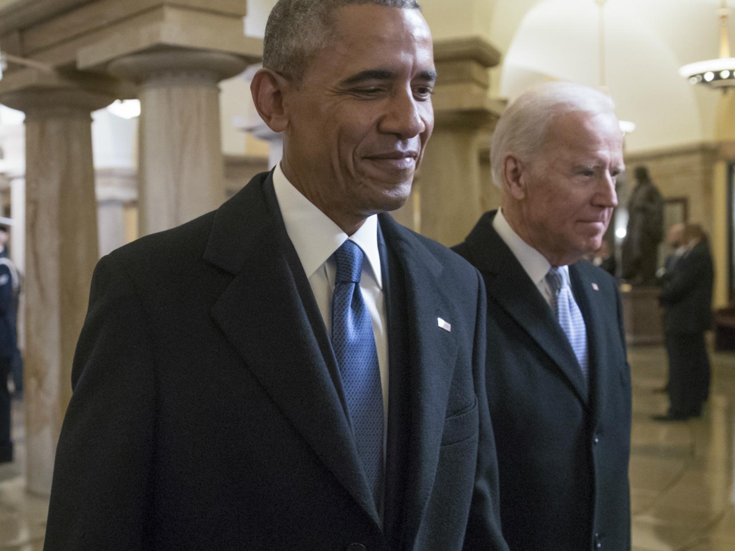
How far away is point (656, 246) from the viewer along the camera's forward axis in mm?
11839

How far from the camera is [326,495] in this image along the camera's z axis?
1137mm

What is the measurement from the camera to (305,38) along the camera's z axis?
1.19 meters

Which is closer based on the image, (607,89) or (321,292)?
(321,292)

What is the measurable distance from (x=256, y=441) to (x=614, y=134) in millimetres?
1183

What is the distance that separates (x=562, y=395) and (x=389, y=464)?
70 centimetres

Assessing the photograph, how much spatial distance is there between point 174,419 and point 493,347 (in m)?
0.84

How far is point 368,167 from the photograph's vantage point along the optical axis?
1.19 m

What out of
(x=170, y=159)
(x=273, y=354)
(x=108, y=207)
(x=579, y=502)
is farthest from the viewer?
(x=108, y=207)

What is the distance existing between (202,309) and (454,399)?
0.43 m

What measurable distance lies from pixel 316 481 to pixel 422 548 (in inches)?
9.2

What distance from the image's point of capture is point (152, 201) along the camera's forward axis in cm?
390

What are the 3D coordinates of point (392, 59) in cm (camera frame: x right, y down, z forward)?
(3, -30, 117)

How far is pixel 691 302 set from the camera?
7.40 m

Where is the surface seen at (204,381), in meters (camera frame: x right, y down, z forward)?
(-0.22, 0.14, 1.15)

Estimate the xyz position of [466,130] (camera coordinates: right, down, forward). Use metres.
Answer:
(0.73, -1.08, 6.30)

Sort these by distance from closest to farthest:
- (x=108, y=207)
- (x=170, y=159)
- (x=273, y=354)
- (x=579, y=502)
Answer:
1. (x=273, y=354)
2. (x=579, y=502)
3. (x=170, y=159)
4. (x=108, y=207)

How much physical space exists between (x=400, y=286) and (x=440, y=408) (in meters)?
0.20

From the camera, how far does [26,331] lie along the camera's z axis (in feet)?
16.8

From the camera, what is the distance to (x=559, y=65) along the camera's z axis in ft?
50.6

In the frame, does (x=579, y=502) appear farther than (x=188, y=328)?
Yes

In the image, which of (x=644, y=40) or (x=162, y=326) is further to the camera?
(x=644, y=40)

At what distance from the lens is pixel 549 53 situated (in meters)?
15.1
